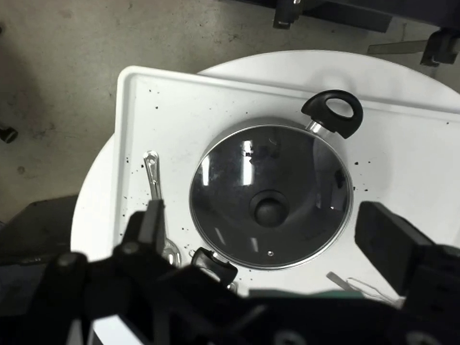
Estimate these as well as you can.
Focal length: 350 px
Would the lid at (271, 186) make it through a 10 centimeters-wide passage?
Nope

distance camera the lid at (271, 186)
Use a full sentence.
The range from the camera to the lid at (271, 186) is 0.549 meters.

